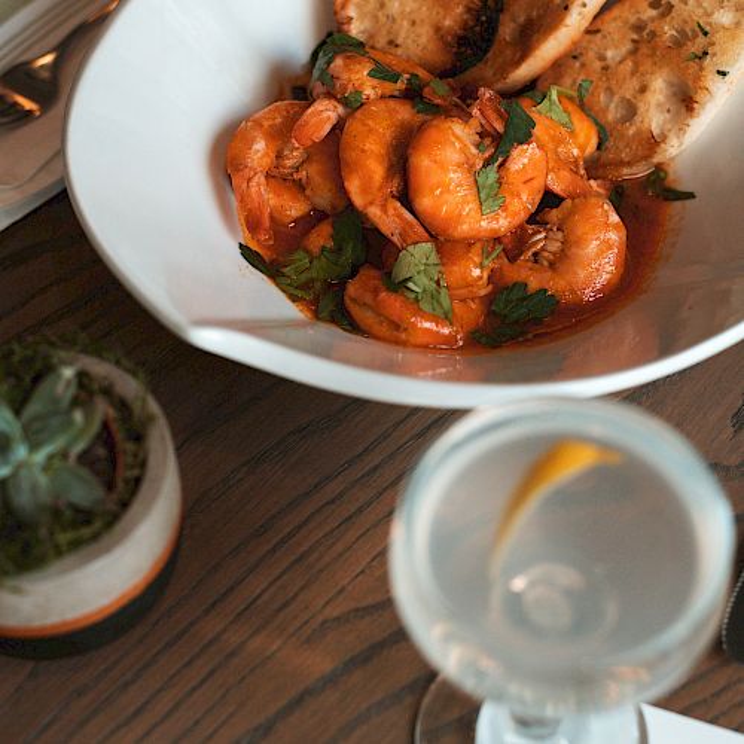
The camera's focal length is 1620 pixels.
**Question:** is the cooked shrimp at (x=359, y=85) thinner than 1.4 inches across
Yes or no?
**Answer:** yes

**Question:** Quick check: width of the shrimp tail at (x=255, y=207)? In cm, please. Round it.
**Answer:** about 1 centimeter

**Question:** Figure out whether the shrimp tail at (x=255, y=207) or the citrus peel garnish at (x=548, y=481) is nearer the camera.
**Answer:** the citrus peel garnish

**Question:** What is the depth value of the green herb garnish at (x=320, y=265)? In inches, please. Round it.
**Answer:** about 22 inches

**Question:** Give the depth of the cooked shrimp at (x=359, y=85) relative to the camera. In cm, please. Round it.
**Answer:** about 56 centimeters

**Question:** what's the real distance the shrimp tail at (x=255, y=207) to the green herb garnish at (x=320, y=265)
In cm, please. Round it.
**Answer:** about 3 centimeters

